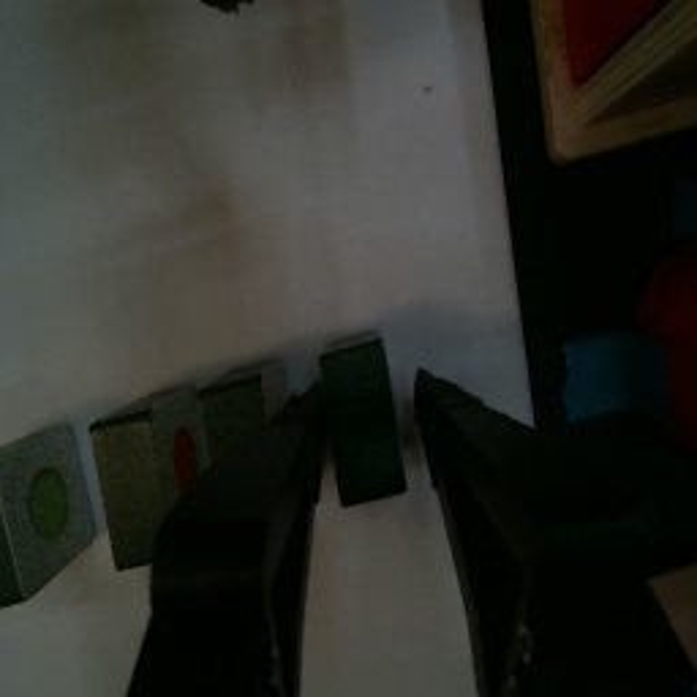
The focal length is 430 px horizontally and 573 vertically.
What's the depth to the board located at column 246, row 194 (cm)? 15.3 centimeters
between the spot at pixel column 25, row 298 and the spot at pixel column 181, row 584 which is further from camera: the spot at pixel column 25, row 298
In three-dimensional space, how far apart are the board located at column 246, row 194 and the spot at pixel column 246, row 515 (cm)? 10.1 centimeters
